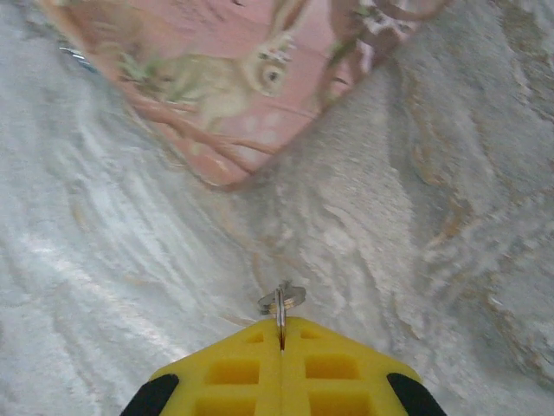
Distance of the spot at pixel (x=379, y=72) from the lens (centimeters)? 24 cm
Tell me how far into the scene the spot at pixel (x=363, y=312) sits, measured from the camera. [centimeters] 24 cm
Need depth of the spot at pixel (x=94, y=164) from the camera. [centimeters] 24 cm
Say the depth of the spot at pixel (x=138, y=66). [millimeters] 155 mm
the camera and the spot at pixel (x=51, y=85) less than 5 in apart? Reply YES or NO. NO
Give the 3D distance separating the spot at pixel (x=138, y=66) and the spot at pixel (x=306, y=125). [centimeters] 8 cm
